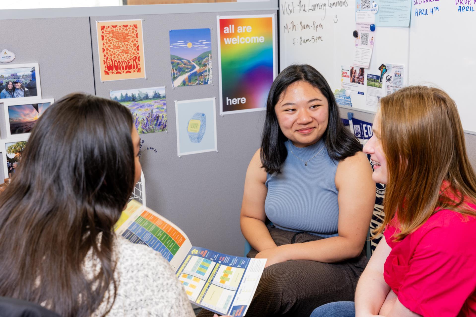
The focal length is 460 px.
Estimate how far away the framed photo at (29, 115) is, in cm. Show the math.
Edges: (3, 103), (53, 103)
Physical size ≈ 20.4 cm
Size in pixels = 53 − 3 = 50 px
Depth = focal length × physical size ÷ size in pixels = 460 × 20.4 ÷ 50 = 187.7 cm
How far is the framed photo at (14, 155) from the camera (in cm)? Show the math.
Edges: (7, 139), (7, 177)
Physical size ≈ 16.0 cm
Size in pixels = 177 − 139 = 38 px
Depth = focal length × physical size ÷ size in pixels = 460 × 16.0 ÷ 38 = 193.7 cm
